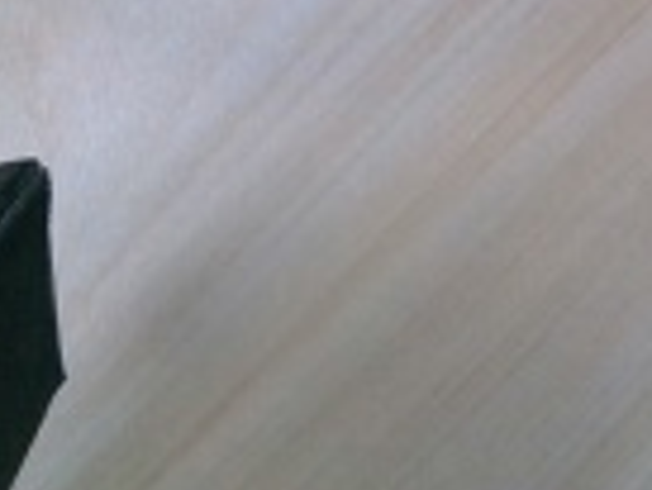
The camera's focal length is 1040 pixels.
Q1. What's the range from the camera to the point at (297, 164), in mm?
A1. 163mm

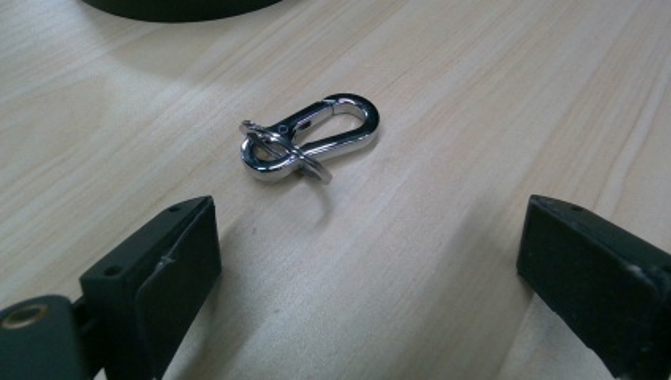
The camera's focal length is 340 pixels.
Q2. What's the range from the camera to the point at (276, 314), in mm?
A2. 93mm

